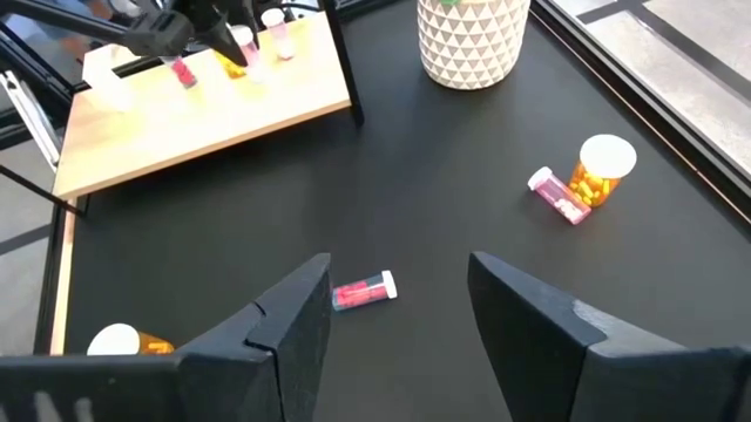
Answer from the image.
Prompt: Robot, how far forward along the tool axis is the white cap seen at [608, 152] from your fingertips, in inches? Tell me briefly.
Response: 9.9 inches or so.

Prompt: Is the white cap seen at [608, 152] to your left, gripper-wise?
Response: No

Prompt: Along the line the hand is pointing, how far ahead of the fingertips does the pink bottle seen at [546, 185] lie, in inches? Answer in a sentence.
Response: That'd be 11.3 inches.

Prompt: How far across, left or right, is the pink bottle seen at [546, 185] from the jaws, in inches? Tell me briefly.
Response: Just about 6.7 inches right.

